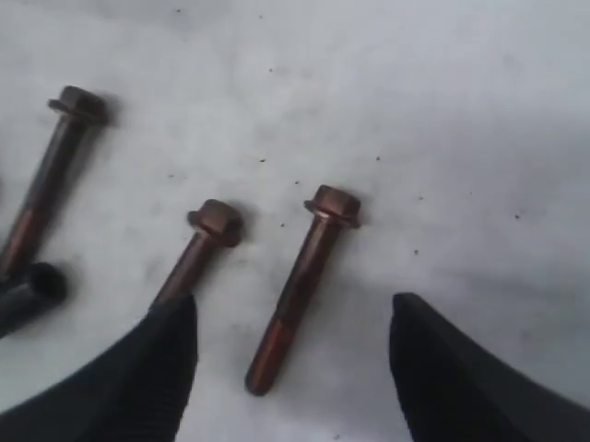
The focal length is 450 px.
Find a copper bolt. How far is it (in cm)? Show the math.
Location: (297, 290)
Endpoints: (277, 374), (340, 190)
Span in the image = √((340 − 277)² + (374 − 190)²) = 194 px
Actual span ≈ 7.0 cm
Depth = focal length × actual span / span in the image = 450 × 7.0 / 194 = 16.2 cm
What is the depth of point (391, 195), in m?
0.16
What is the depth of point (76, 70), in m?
0.18
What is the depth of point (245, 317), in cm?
16.5
